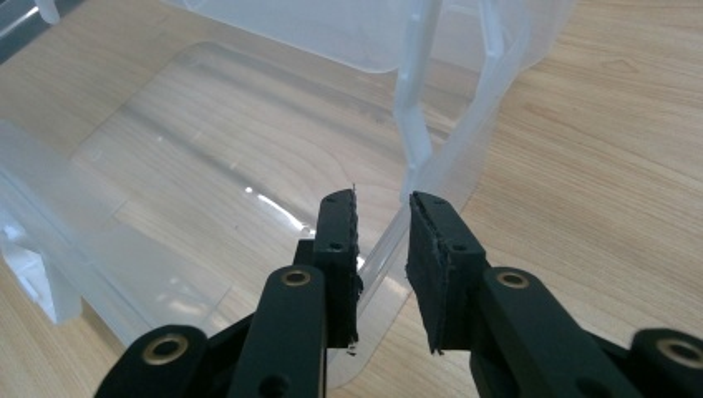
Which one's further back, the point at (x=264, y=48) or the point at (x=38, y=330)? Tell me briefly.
The point at (x=264, y=48) is the farther one.
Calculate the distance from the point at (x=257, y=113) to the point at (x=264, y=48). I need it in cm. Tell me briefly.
I'd say 7.9 cm.
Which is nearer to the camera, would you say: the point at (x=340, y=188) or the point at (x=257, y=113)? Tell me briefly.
The point at (x=340, y=188) is in front.
